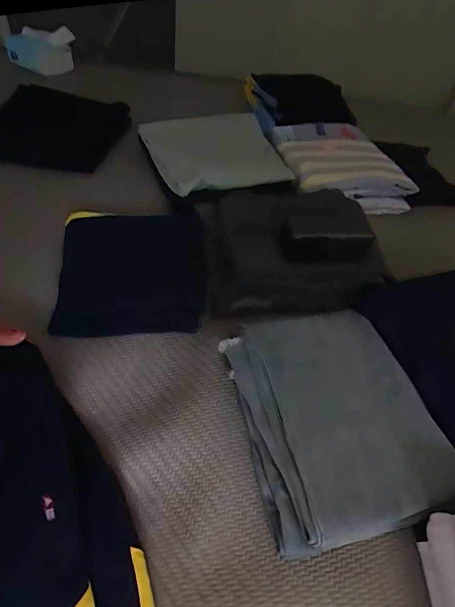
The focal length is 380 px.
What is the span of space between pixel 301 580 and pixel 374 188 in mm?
674

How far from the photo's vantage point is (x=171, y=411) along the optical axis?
45.5 cm

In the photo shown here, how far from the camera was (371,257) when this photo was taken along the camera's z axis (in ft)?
1.89

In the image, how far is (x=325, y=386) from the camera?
459 millimetres

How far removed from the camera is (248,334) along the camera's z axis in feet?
1.58

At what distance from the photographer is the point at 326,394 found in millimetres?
454

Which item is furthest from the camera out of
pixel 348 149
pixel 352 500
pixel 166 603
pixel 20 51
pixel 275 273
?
pixel 20 51

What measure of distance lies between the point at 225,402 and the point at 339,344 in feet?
0.53

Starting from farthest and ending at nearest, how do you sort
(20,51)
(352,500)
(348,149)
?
1. (20,51)
2. (348,149)
3. (352,500)

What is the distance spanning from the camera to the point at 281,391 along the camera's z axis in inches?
17.97

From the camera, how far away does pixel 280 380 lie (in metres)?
0.46

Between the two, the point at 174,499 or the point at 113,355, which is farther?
the point at 113,355

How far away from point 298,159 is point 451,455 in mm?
633

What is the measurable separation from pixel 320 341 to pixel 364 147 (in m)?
0.54

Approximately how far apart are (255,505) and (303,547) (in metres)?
0.06

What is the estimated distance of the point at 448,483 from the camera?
1.380ft

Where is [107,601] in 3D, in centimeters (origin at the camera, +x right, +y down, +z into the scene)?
(-10.6, 26.2, 33.2)

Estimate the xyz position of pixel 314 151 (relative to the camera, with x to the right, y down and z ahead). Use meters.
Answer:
(0.190, -0.331, 0.819)

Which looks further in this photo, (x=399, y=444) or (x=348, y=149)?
(x=348, y=149)

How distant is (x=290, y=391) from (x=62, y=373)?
0.938ft

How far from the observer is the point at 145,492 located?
0.41 m

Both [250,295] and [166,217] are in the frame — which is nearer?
[250,295]

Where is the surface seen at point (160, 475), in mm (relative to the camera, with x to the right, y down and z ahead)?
(-74, 189, 414)
